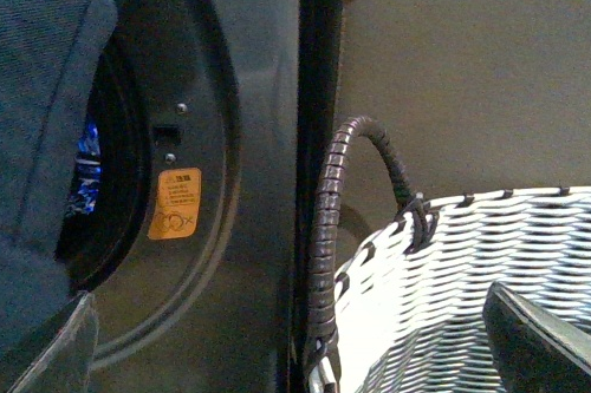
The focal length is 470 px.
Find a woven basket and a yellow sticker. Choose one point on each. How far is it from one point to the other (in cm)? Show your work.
Woven basket: at (429, 295), depth ≈ 36.1 cm
Yellow sticker: at (175, 205), depth ≈ 35.5 cm
Offset across the image ≈ 20.6 cm
Depth offset = 36.1 - 35.5 = 0.6 cm
Distance = sqrt(offset across the image^2 + depth offset^2) = sqrt(20.6^2 + 0.6^2) = 20.6 cm
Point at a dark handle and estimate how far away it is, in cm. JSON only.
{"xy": [335, 224], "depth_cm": 20.0}
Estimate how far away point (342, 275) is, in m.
0.242
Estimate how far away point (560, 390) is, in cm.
7.4
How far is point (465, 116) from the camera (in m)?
0.324
